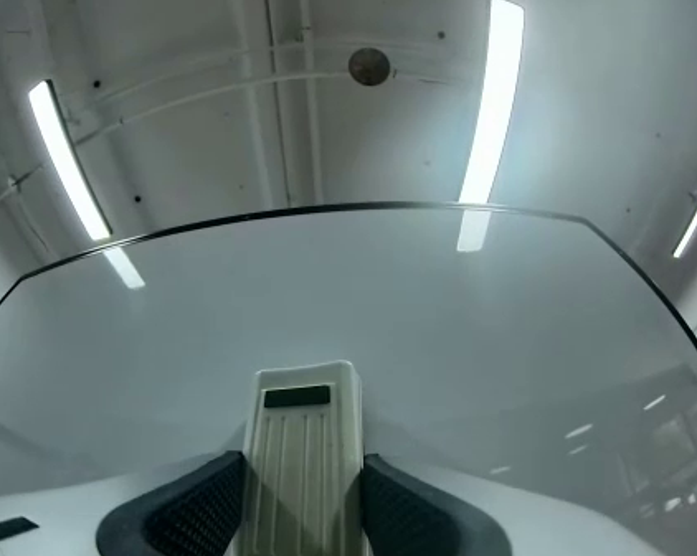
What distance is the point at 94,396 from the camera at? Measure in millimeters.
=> 119 mm or so.
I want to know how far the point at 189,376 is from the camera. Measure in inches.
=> About 5.6 in.
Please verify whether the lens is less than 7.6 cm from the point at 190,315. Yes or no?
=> no
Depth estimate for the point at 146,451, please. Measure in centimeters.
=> I'd say 9.7 cm.
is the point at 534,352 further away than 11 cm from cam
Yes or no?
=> yes
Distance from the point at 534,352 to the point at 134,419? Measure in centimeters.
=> ~29.1 cm
